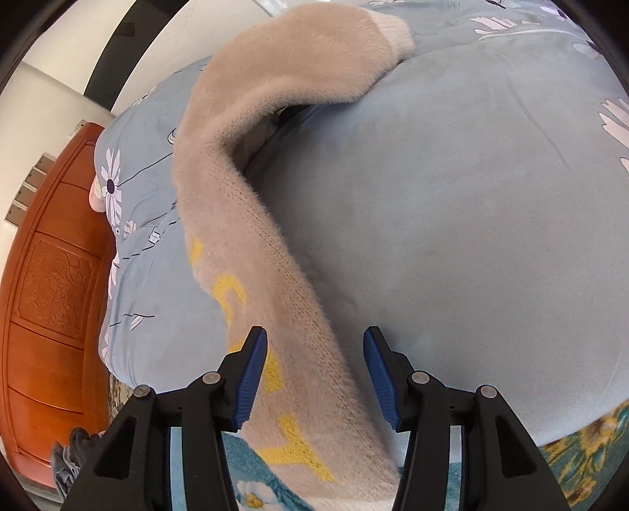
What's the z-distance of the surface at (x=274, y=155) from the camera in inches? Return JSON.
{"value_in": 9.8}
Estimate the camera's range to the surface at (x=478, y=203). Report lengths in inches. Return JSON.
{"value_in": 4.3}
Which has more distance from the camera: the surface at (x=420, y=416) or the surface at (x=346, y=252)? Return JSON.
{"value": "surface at (x=346, y=252)"}
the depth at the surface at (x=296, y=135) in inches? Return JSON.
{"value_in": 9.4}
